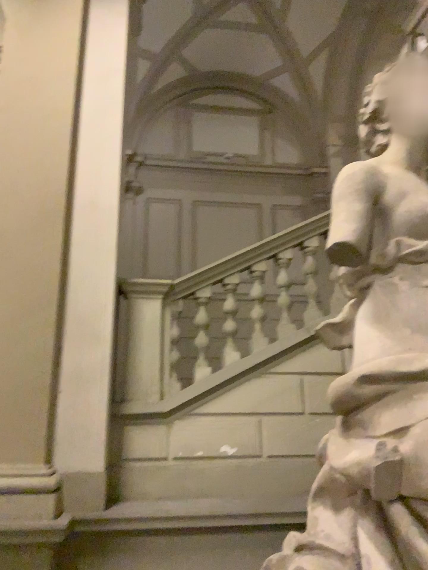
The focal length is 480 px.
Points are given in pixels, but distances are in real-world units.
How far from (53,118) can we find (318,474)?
2.91m

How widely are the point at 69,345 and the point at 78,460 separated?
0.73 meters

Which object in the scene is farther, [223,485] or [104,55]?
[104,55]

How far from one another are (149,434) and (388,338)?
6.59 feet

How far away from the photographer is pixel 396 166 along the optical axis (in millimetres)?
2408

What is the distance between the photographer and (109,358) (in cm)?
320

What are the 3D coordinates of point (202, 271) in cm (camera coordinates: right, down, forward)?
(-8, -6, 380)

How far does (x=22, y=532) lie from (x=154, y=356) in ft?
4.59

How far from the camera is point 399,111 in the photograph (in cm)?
242

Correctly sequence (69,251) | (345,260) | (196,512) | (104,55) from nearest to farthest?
1. (345,260)
2. (196,512)
3. (69,251)
4. (104,55)

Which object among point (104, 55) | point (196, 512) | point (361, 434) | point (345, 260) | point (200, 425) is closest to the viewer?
point (361, 434)

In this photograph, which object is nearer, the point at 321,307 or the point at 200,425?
the point at 200,425

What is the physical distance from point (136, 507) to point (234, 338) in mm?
1384

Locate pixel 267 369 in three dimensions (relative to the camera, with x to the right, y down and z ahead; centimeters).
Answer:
(41, 69, 362)

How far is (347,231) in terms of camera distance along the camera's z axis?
2.21 metres

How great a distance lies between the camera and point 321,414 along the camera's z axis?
3.58m

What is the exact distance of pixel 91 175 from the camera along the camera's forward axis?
3471mm

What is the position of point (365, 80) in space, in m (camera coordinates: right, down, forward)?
(0.81, -1.06, 2.54)

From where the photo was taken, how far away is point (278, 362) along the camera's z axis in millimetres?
3641

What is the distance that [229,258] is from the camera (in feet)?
12.6

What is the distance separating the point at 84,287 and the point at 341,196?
5.91ft

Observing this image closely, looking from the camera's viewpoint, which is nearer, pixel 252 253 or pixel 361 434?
pixel 361 434

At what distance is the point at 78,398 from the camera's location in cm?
305
